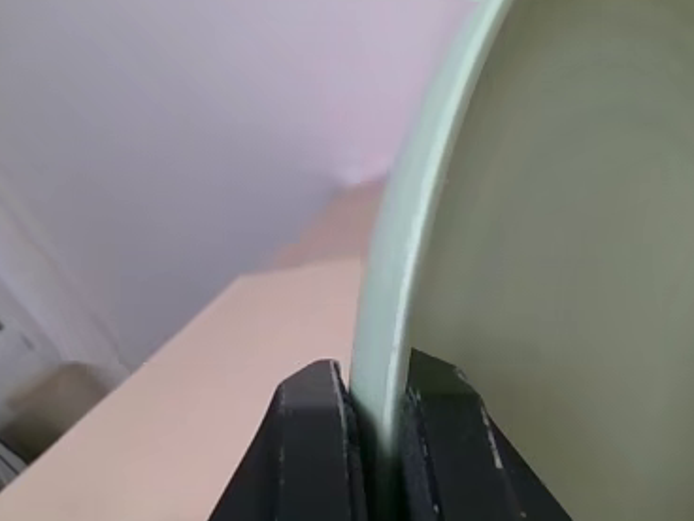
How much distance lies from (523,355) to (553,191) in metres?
0.029

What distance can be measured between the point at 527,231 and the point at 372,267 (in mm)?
50

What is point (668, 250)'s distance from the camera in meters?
0.157

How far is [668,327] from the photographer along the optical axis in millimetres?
156

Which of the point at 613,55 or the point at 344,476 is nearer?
the point at 344,476

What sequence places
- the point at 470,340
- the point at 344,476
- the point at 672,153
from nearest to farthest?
the point at 344,476 → the point at 470,340 → the point at 672,153

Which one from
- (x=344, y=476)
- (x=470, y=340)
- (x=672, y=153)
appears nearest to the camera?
(x=344, y=476)

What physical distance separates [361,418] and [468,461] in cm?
1.3

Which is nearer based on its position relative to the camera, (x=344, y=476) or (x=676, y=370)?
(x=344, y=476)

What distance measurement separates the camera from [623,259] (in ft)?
0.477

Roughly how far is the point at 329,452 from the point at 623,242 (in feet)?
0.316

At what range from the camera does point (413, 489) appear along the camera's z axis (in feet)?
0.226

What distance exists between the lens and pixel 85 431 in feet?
2.270

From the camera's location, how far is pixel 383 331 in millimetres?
78

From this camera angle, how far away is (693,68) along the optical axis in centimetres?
15.6

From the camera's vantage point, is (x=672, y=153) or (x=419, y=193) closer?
(x=419, y=193)

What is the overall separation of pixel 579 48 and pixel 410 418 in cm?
8.1

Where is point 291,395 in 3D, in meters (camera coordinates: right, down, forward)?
(-0.006, 0.014, 0.075)

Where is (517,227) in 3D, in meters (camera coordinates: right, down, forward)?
(0.027, -0.005, 0.122)

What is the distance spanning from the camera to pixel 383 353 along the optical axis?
7.7 centimetres

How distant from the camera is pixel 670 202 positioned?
6.20 inches

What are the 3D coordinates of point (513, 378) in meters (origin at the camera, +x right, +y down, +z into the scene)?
(0.026, 0.019, 0.119)
